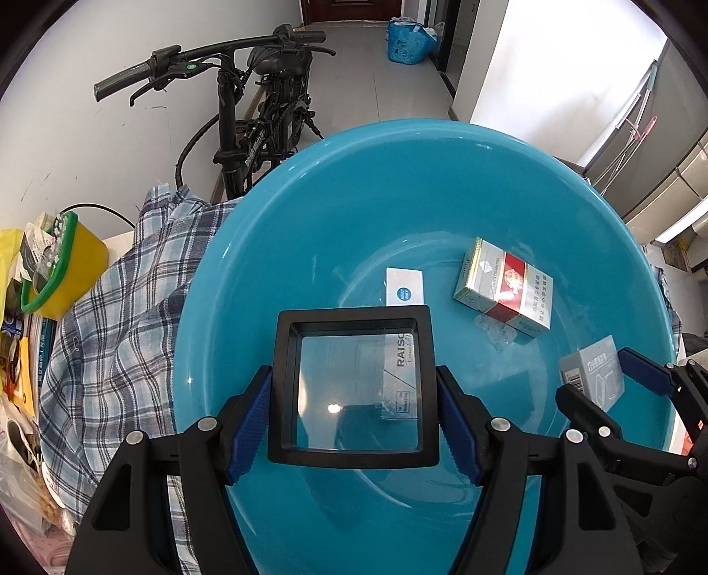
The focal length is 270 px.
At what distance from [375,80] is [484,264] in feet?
6.51

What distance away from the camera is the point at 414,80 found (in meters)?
1.48

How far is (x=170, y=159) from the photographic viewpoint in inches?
28.61

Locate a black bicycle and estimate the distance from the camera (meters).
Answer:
[261,115], 0.670 meters

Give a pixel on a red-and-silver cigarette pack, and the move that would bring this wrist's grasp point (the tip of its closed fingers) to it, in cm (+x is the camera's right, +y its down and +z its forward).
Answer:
(505, 288), offset (12.2, -4.3, 6.3)

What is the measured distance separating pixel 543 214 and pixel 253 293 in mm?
238

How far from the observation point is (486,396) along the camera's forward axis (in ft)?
0.61

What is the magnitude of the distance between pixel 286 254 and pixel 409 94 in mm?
1871

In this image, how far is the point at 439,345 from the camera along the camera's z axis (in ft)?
0.66

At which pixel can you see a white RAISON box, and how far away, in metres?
(404, 288), 0.156 metres

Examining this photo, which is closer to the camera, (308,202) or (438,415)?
(438,415)

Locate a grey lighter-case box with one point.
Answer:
(593, 376)

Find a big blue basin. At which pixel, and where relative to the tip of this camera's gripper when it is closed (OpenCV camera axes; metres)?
(275, 247), offset (-0.042, -0.062, 0.011)

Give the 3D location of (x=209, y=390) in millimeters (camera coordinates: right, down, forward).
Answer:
(-58, 37, 94)

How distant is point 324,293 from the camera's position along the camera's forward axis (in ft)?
0.61

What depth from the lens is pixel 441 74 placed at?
1.52 meters

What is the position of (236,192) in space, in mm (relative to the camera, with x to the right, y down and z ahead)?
(-287, -260, 590)

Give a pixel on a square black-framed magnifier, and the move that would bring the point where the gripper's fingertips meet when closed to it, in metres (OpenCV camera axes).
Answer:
(354,389), offset (0.001, 0.003, -0.023)

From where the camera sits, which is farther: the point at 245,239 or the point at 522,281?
the point at 522,281

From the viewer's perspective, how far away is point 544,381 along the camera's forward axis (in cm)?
18.8

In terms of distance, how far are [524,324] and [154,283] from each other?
334 mm

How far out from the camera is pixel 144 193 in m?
0.63

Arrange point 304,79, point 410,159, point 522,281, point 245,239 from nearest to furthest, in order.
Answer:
point 245,239, point 410,159, point 522,281, point 304,79
